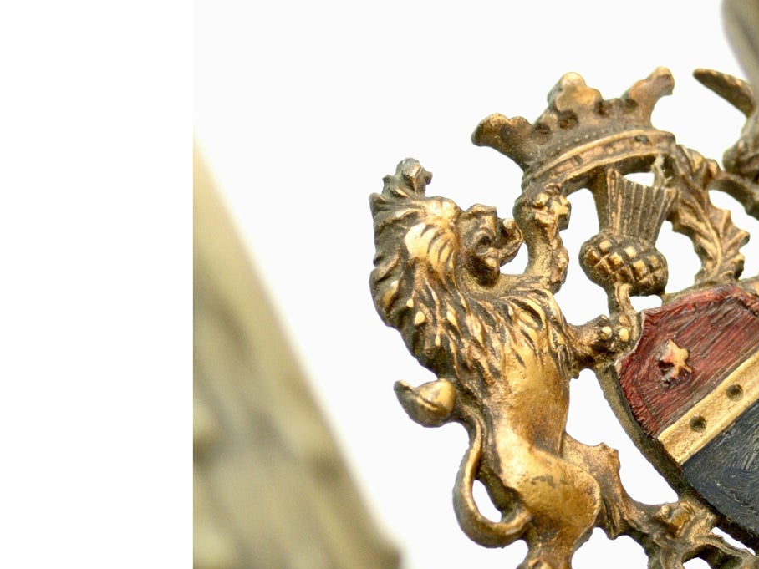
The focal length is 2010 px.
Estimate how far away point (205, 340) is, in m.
0.203
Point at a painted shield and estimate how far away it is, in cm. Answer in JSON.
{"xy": [727, 408], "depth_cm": 34.8}
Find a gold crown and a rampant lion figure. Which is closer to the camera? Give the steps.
Gold crown: pixel (583, 132), depth ≈ 36.0 cm
Rampant lion figure: pixel (511, 379), depth ≈ 32.6 cm
Compare the depths: 32.6 < 36.0
Answer: rampant lion figure
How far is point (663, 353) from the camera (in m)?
0.349
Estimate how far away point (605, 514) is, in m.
0.334
